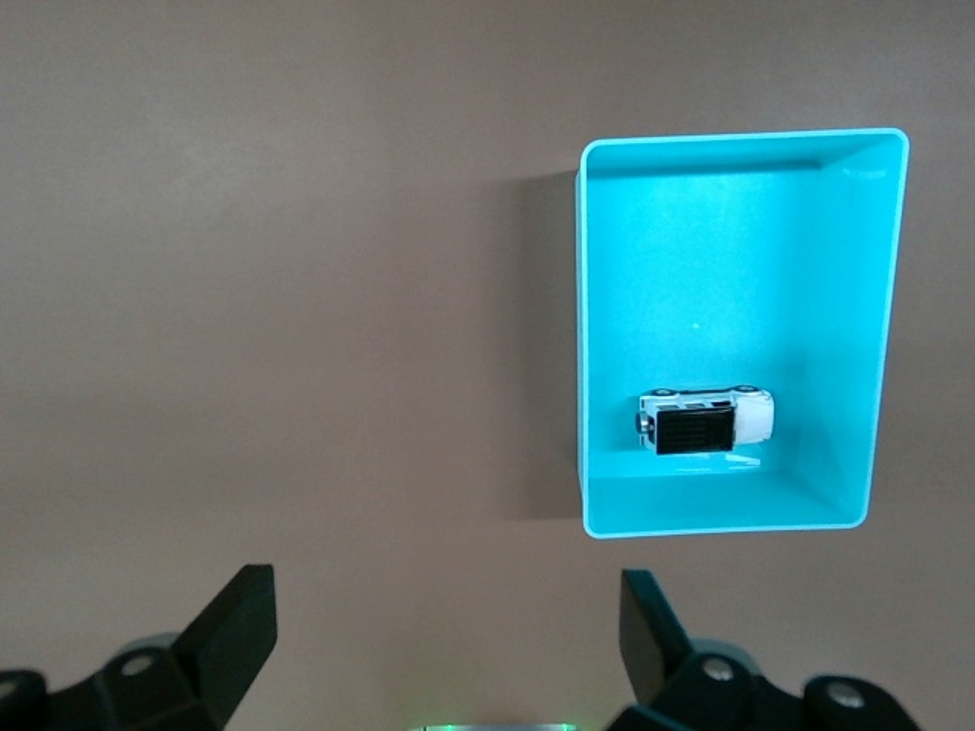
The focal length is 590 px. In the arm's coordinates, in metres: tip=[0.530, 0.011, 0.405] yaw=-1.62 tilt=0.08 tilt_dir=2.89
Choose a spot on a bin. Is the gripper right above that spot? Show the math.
Bin: at (733, 523)
Where the gripper would land: (482, 345)
Gap right in the image ≈ 0.213 m
Gap up in the image ≈ -0.142 m
Image right, in the arm's axes = (cos(yaw), sin(yaw)) = (cos(-1.62), sin(-1.62)) = (-0.049, -0.999)
Image up, in the arm's axes = (-sin(yaw), cos(yaw)) = (0.999, -0.049)
Move = gap right · image right + gap up · image up = 0.213 · (-0.049, -0.999) + (-0.142) · (0.999, -0.049) = (-0.152, -0.206) m
New position = tip + move = (0.530, 0.011) + (-0.152, -0.206) = (0.378, -0.195) m
Distance to move = √((-0.152)² + (-0.206)²) = 0.256 m
Lined up (within 0.02 m)? 0.256 ≥ 0.02, so no
